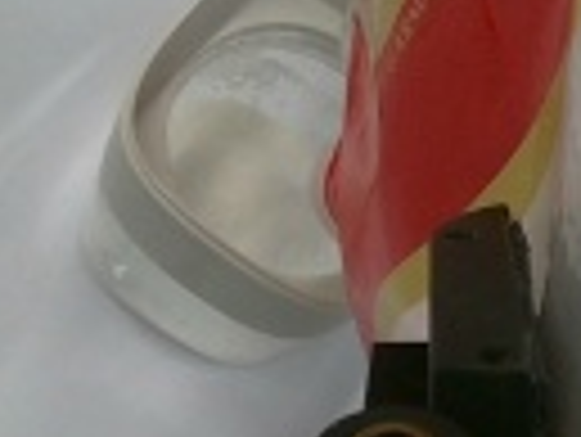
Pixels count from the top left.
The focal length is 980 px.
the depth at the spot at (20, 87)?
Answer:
30.6 centimetres
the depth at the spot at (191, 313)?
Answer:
28.9 centimetres
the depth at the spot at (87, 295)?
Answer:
29.4 centimetres
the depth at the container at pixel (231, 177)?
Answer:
31.1 centimetres
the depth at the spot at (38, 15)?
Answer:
31.3 centimetres
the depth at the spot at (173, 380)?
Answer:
29.4 centimetres
